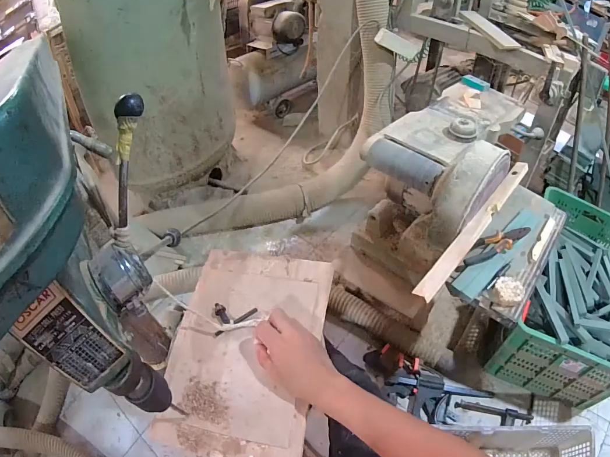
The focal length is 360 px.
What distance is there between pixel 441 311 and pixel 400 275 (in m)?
0.306

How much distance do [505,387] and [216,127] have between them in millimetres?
1329

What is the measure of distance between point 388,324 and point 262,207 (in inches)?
24.86

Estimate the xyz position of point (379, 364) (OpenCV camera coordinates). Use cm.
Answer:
(20.0, 38.6, 95.2)

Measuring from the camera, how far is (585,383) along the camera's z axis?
2.227ft

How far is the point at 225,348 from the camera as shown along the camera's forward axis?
1.796ft

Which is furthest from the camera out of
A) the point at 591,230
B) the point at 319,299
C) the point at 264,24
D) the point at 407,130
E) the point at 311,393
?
the point at 264,24

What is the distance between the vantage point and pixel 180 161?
1276 mm

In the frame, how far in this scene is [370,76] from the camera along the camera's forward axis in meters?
1.228

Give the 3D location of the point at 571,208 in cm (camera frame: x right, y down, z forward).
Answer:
(92.4, -9.7, 101.3)

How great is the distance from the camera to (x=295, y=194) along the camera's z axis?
4.409 ft

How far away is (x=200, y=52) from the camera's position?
1075 mm

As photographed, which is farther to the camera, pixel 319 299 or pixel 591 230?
pixel 591 230

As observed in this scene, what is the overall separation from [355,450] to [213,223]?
1.037 m

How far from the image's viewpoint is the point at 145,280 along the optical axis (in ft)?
1.017

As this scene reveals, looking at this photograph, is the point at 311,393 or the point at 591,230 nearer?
the point at 311,393

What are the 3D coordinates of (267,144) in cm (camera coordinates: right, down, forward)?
(-21.0, -43.1, 183.3)

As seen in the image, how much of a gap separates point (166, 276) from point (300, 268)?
74.3 centimetres

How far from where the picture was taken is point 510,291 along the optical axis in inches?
19.27

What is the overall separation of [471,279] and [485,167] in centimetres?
19.3

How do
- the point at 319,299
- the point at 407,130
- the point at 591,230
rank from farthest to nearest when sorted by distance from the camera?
the point at 591,230
the point at 407,130
the point at 319,299

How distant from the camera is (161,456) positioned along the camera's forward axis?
0.851 m
